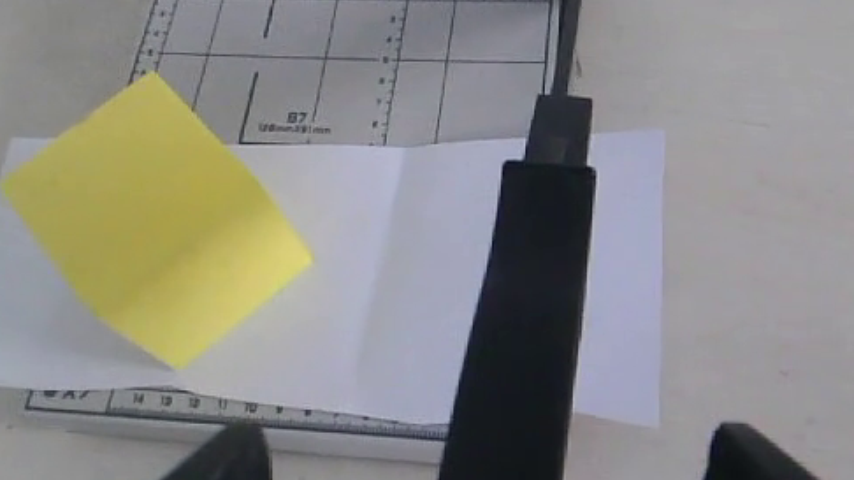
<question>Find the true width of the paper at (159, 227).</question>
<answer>Around 6.0 cm.</answer>
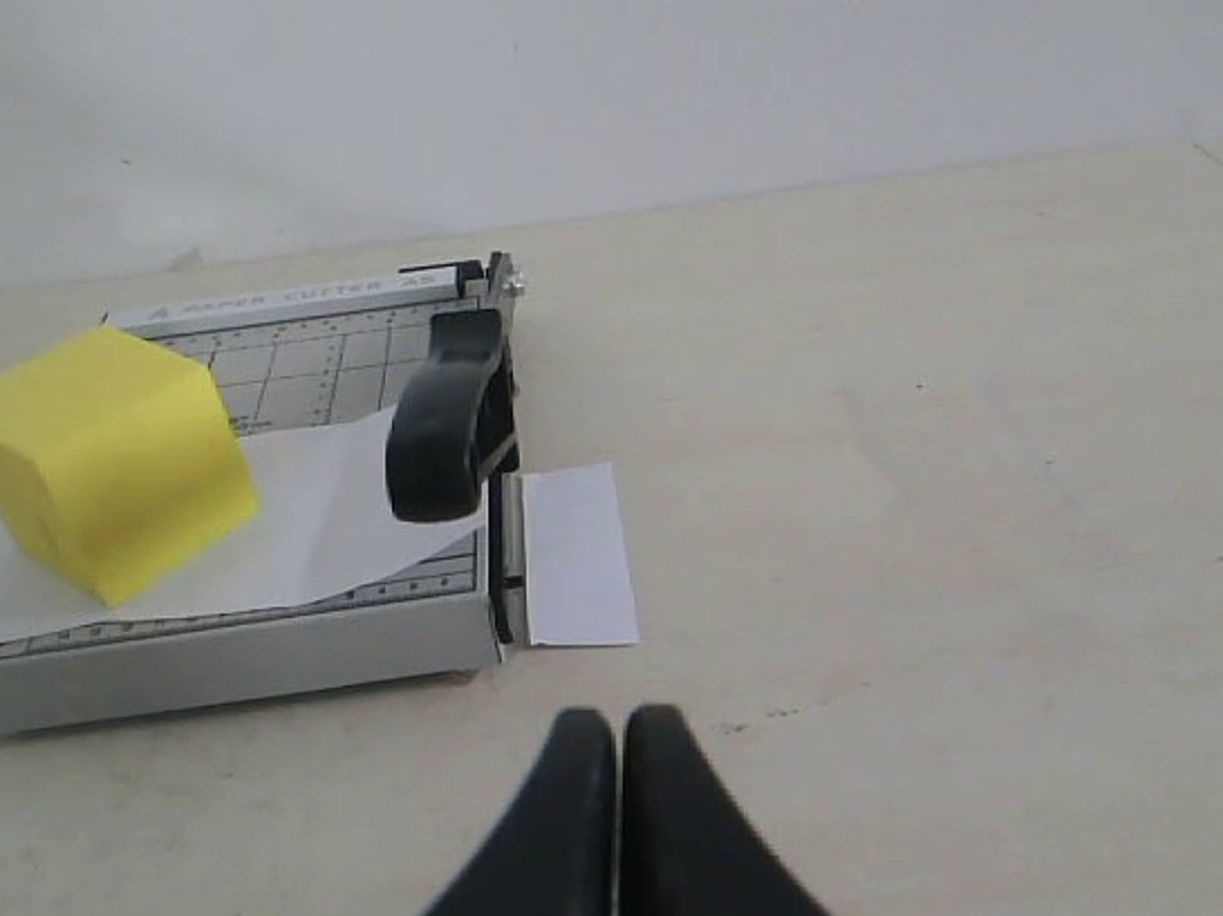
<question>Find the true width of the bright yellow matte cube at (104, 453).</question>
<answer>Around 8.1 cm.</answer>
